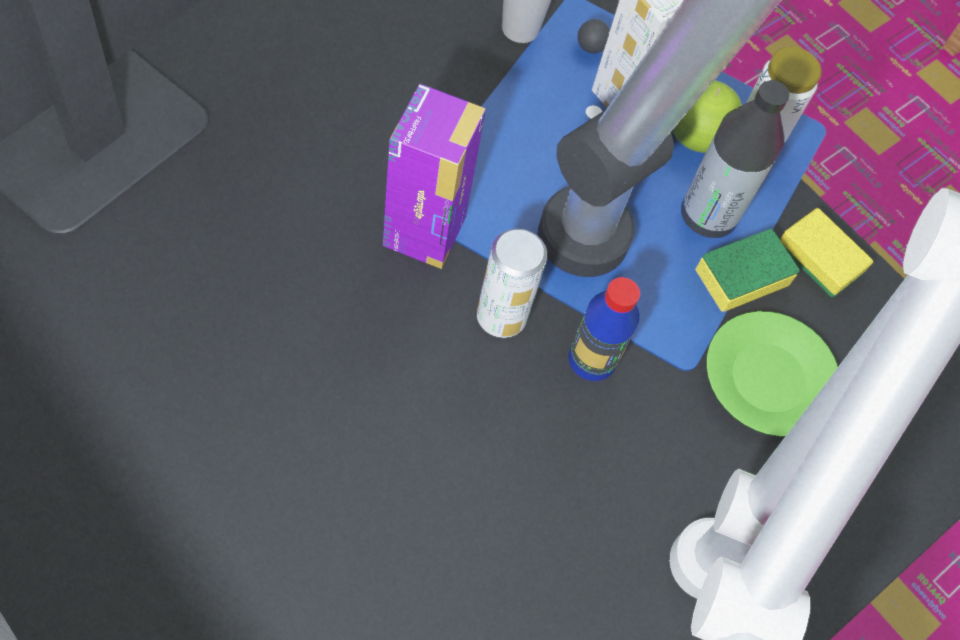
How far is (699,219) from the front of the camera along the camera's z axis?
1.215 m

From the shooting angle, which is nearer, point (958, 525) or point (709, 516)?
point (709, 516)

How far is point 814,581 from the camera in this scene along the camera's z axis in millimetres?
1068

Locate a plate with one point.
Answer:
[768, 369]

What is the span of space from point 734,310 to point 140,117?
67.7cm

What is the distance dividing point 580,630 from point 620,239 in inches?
15.94

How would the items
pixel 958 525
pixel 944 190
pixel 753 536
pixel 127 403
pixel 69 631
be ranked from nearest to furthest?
pixel 944 190 < pixel 753 536 < pixel 69 631 < pixel 127 403 < pixel 958 525

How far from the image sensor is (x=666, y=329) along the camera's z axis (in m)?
1.174

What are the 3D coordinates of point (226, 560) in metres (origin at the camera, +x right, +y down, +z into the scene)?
(-0.230, 0.219, 1.015)

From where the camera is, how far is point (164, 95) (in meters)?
1.233

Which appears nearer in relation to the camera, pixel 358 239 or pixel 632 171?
pixel 632 171

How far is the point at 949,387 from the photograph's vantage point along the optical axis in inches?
46.60

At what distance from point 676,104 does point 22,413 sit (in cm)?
66.7

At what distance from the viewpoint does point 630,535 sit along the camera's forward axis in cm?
106.9

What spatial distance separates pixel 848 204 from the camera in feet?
7.644

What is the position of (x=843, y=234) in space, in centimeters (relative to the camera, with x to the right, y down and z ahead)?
(40.0, -9.4, 122.7)

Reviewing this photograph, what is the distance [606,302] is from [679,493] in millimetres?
211

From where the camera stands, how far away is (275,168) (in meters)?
1.217

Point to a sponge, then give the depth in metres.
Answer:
[825,252], 1.213 metres
